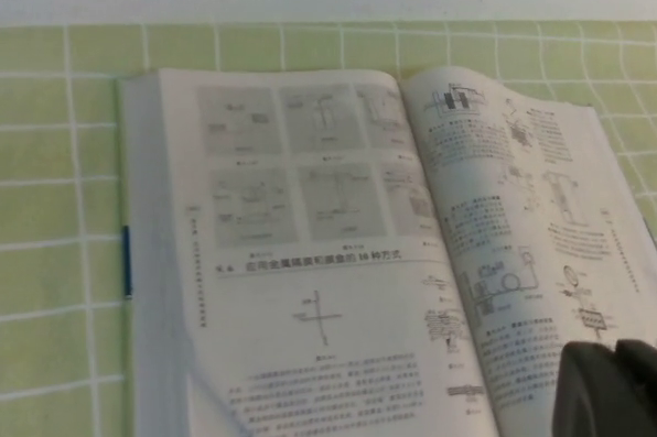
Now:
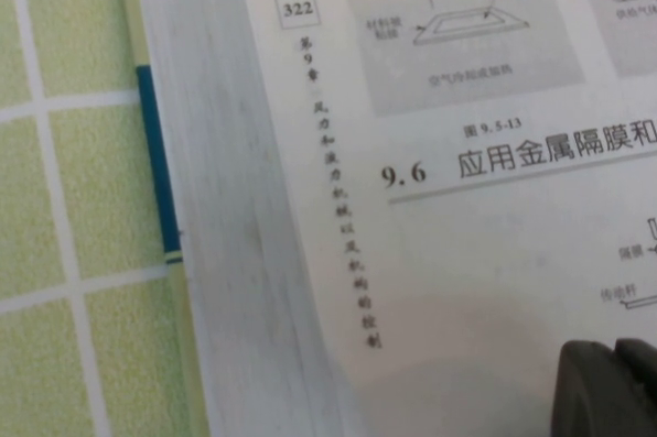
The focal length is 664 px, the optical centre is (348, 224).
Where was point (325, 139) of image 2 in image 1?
[196, 255]
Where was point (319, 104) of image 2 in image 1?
[195, 242]
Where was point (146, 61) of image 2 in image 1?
[127, 223]
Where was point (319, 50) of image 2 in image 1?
[198, 223]
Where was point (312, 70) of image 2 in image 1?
[195, 230]
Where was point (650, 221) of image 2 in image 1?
[315, 291]
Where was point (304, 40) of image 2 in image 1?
[193, 219]
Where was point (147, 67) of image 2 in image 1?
[127, 226]
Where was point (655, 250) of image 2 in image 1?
[315, 301]
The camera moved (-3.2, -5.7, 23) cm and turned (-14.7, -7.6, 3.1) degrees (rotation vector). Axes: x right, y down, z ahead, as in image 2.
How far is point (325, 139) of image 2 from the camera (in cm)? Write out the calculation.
In image 1: (196, 255)
Lens distortion: small
Without the rotation = (196, 255) rotated by (14.7, 7.6, -3.1) degrees = (282, 89)
Shift in y = 89 - 139 = -50 px
Pixels from centre = 89 - 224 = -135 px
Depth = (focal length * move down - pixels from centre * move ahead) / shift = (664 * (-5.7) - (-135) * 23) / (-50) = (-3784.8 - (-3105)) / (-50) = -679.8 / (-50) = 13.6 cm
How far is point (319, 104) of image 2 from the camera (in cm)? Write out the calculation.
In image 1: (195, 242)
Lens distortion: small
Without the rotation = (195, 242) rotated by (14.7, 7.6, -3.1) degrees = (280, 76)
Shift in x = 280 - 319 = -39 px
Pixels from centre = 280 - 348 = -68 px
Depth = (focal length * move right - pixels from centre * move ahead) / shift = (664 * (-3.2) - (-68) * 23) / (-39) = (-2124.8 - (-1564)) / (-39) = -560.8 / (-39) = 14.4 cm
